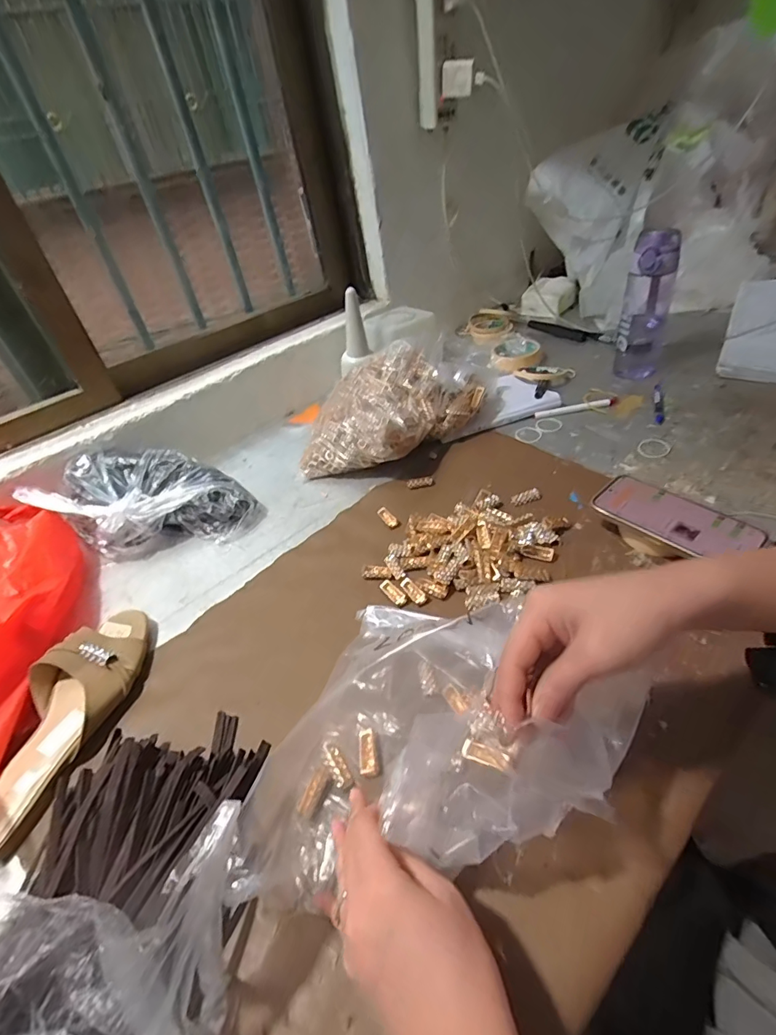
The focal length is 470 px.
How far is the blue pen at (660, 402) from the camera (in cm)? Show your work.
Edges: (657, 384), (660, 425)
Physical size across the view ≈ 6.4 cm
Size in the image = sqrt((660 - 657)^2 + (425 - 384)^2) = 41 px
Depth = focal length * physical size / size in the image = 470 * 6.4 / 41 = 73.4 cm
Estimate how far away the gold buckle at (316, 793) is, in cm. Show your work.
Edges: (327, 770), (301, 817)
Physical size across the view ≈ 4.3 cm
Size in the image = sqrt((327 - 301)^2 + (817 - 770)^2) = 54 px
Depth = focal length * physical size / size in the image = 470 * 4.3 / 54 = 37.4 cm
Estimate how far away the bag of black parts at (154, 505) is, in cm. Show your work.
Edges: (14, 492), (264, 514)
Physical size across the view ≈ 35.2 cm
Size in the image = sqrt((264 - 14)^2 + (514 - 492)^2) = 251 px
Depth = focal length * physical size / size in the image = 470 * 35.2 / 251 = 65.9 cm
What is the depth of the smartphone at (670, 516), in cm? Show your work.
Edges: (605, 486), (760, 548)
Physical size across the view ≈ 17.8 cm
Size in the image = sqrt((760 - 605)^2 + (548 - 486)^2) = 167 px
Depth = focal length * physical size / size in the image = 470 * 17.8 / 167 = 50.1 cm
